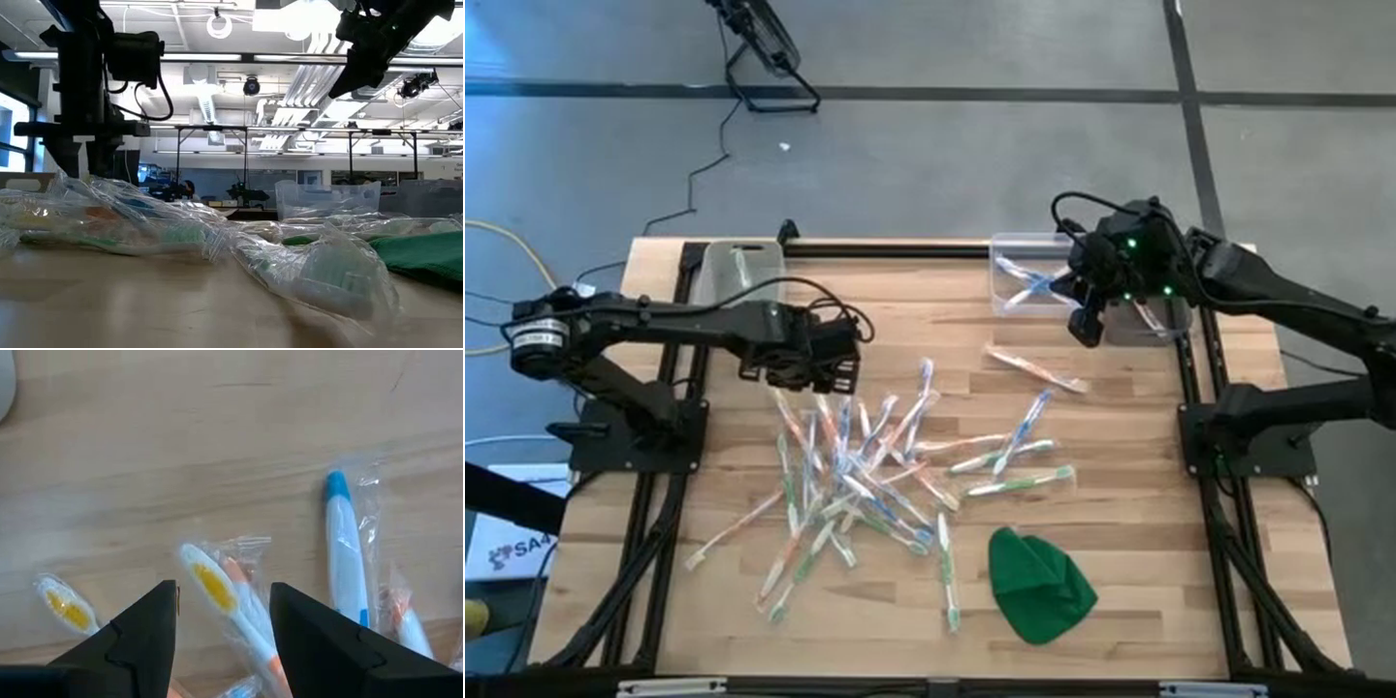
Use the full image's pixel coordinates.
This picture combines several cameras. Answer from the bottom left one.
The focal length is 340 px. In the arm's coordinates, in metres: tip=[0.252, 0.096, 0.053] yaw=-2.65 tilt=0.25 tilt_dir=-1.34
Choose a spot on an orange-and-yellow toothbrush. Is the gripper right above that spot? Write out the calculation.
Orange-and-yellow toothbrush: pixel (208, 582)
Going straight down, the gripper lands at: (206, 573)
Offset right in the picture ≈ 0.001 m
Offset up in the picture ≈ -0.005 m
Picture right, in the arm's axes = (cos(yaw), sin(yaw)) = (cos(-2.65), sin(-2.65)) = (-0.882, -0.472)
Picture up, in the arm's axes = (-sin(yaw), cos(yaw)) = (0.472, -0.882)
Move = offset right · picture right + offset up · picture up = 0.001 · (-0.882, -0.472) + (-0.005) · (0.472, -0.882) = (-0.003, 0.004) m
Target = tip + move = (0.252, 0.096) + (-0.003, 0.004) = (0.249, 0.100) m
Distance to move = √((-0.003)² + 0.004²) = 0.005 m
Lined up (within 0.02 m)? 0.005 < 0.02, so yes
